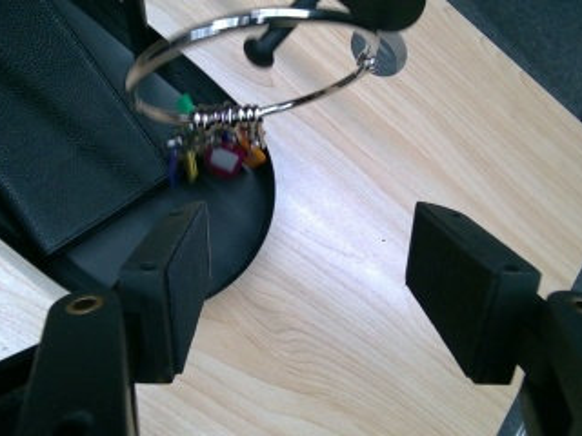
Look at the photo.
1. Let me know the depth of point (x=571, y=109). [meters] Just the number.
1.242
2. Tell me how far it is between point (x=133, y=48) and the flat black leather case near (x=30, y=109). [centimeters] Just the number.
7.8
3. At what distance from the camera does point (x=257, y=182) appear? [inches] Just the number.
11.1
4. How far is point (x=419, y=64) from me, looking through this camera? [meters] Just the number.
0.335
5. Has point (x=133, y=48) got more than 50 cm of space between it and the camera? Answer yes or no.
No
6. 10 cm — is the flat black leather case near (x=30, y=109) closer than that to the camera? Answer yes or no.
No
